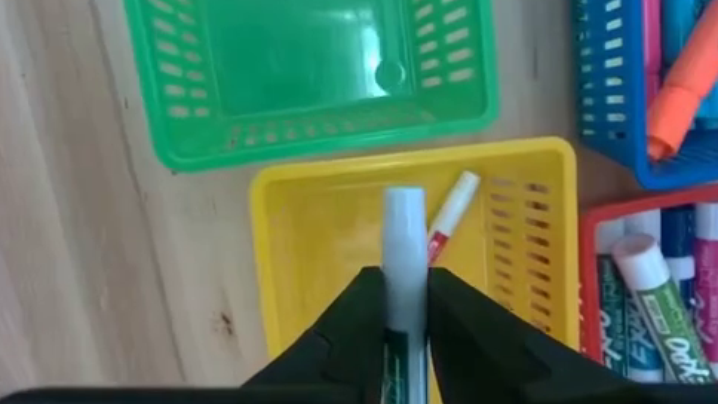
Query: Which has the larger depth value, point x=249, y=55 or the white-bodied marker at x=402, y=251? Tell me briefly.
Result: Looks like point x=249, y=55.
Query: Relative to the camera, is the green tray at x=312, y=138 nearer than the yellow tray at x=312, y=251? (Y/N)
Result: Y.
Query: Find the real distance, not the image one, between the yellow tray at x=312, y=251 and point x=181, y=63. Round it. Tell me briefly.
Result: approx 10 cm
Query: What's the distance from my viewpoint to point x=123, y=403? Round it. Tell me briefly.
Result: Roughly 4 cm.
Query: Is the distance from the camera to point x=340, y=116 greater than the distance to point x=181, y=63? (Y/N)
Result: Y.
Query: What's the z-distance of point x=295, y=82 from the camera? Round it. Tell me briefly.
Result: Approximately 21 cm.
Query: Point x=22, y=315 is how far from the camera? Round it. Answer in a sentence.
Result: I'd say 21 cm.
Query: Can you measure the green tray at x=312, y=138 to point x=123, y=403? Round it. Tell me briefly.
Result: Estimated: 13 cm.
